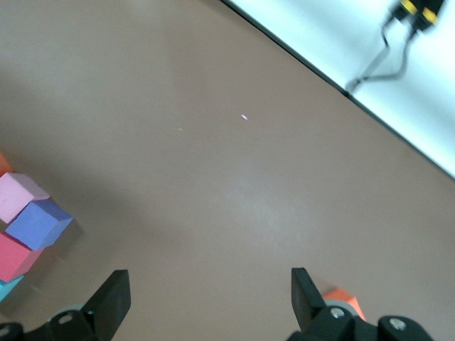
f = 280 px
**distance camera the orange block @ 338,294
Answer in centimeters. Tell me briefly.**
The distance between the lens and the orange block @ 338,294 is 56.5 cm.

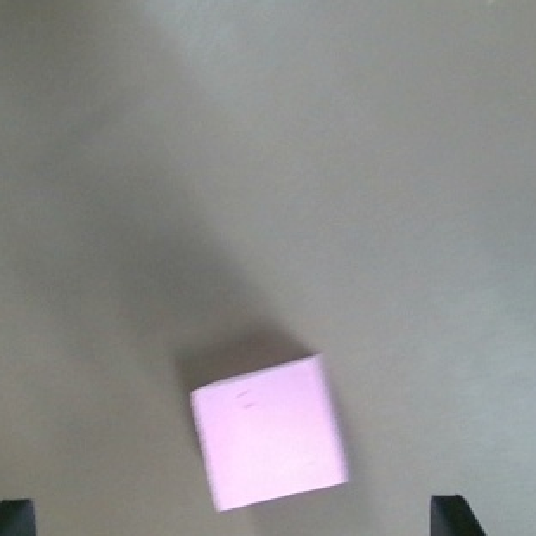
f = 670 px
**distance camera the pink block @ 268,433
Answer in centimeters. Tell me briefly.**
The distance between the lens and the pink block @ 268,433 is 32.2 cm.

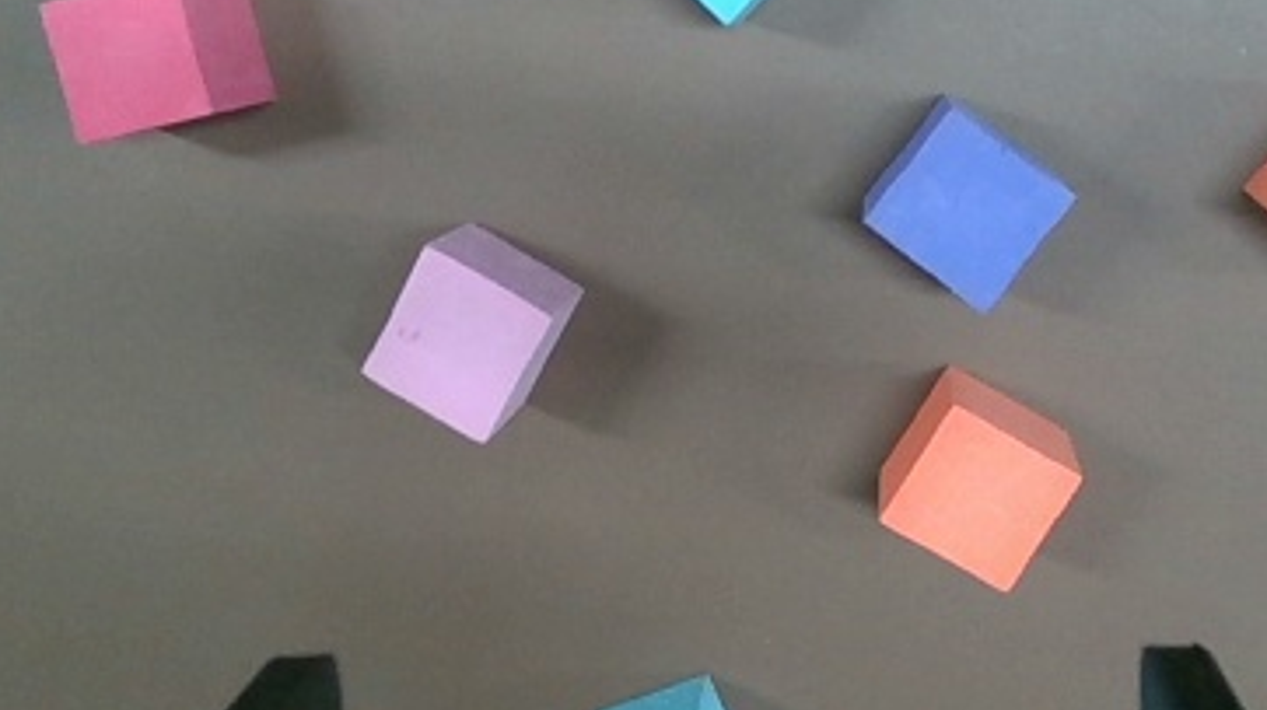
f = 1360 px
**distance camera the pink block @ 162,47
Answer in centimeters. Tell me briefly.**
The distance between the lens and the pink block @ 162,47 is 54.0 cm.

